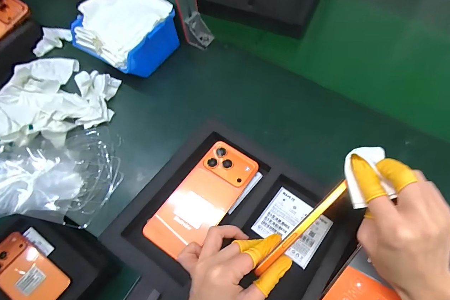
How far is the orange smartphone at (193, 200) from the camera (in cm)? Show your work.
Opposite edges: (243, 153), (160, 249)
Actual size parallel to the image plane: about 17.2 cm
Apparent size = sqrt((243 - 160)^2 + (249 - 153)^2) = 127 px
Focal length: about 250 px
Distance = focal length * actual size / apparent size = 250 * 17.2 / 127 = 33.9 cm
